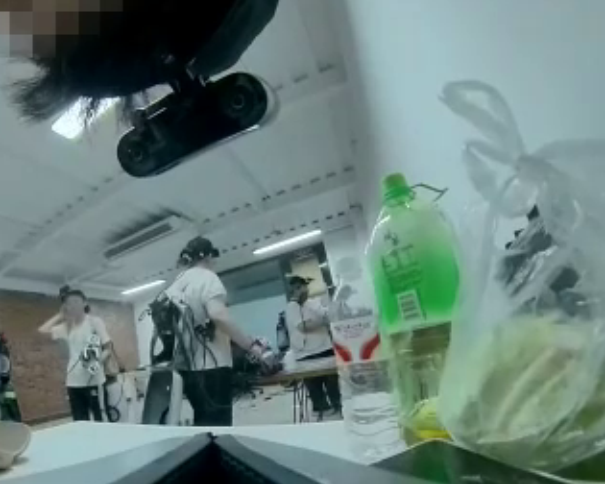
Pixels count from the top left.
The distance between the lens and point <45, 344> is 324 cm.
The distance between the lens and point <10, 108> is 146 cm.
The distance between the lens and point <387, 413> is 28 cm.
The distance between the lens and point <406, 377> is 28 cm.
